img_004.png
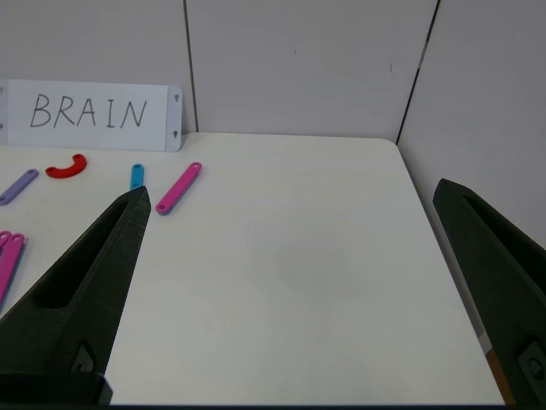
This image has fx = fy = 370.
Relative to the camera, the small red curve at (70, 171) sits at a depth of 612 mm.
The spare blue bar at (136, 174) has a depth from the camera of 605 mm.
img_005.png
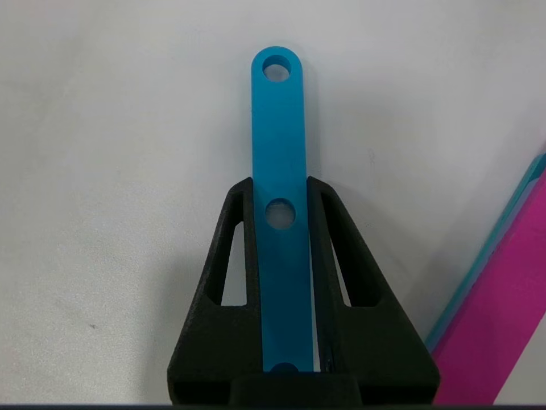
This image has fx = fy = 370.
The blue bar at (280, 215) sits 119 mm from the camera.
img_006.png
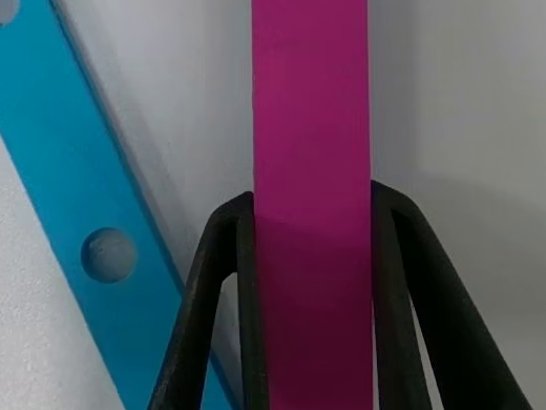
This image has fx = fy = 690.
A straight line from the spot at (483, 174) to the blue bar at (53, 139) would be 80 mm long.
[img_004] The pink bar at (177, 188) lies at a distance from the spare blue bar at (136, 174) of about 85 mm.
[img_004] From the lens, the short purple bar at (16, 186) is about 576 mm away.
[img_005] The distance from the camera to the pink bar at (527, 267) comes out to 111 mm.
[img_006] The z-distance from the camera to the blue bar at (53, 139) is 124 mm.
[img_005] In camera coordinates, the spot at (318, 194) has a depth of 113 mm.
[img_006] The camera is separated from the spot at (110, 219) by 123 mm.
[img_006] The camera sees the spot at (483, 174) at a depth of 130 mm.
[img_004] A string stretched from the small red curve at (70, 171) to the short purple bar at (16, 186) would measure 80 mm.
